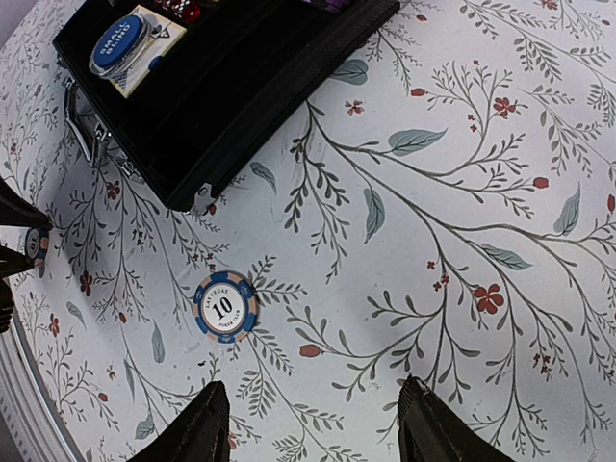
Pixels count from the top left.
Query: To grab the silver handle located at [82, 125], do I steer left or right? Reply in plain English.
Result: The side of the gripper that the silver handle located at [82, 125] is on is the left.
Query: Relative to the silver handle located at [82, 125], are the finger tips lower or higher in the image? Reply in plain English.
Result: The finger tips are lower in the image.
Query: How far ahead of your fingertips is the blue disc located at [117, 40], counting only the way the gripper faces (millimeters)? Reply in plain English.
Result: For the fingertips to be even with the blue disc located at [117, 40], the arm must advance 169mm.
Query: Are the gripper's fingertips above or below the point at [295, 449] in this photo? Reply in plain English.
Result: In the photo, the gripper's fingertips are above the point at [295, 449].
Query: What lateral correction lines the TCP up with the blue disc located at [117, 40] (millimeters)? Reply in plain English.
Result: The TCP must translate sideways to align with the blue disc located at [117, 40], by 144mm left.
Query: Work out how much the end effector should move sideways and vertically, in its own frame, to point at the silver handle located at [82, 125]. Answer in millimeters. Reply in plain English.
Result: The in-plane displacement from the gripper axis to the silver handle located at [82, 125] amounts to 203mm left and 71mm up.
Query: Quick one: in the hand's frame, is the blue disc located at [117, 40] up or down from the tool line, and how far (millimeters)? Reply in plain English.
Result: The up/down offset of the blue disc located at [117, 40] from the tool axis, in gripper coordinates, is 134mm up.
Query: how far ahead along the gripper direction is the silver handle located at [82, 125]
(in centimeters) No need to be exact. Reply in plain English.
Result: The along-axis distance from the fingertips to the silver handle located at [82, 125] works out to 19cm.
